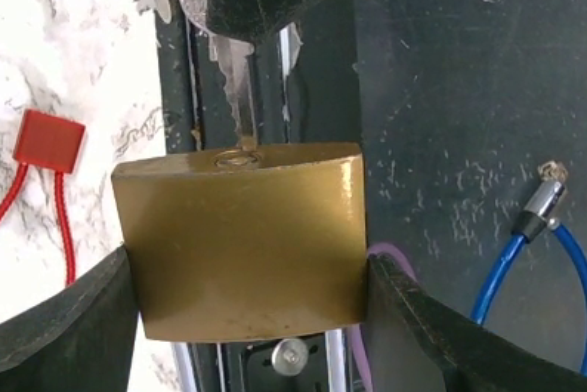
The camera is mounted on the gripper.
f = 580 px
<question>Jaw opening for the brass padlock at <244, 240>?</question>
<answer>5.5 cm.</answer>
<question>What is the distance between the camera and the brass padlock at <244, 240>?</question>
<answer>12.9 cm.</answer>
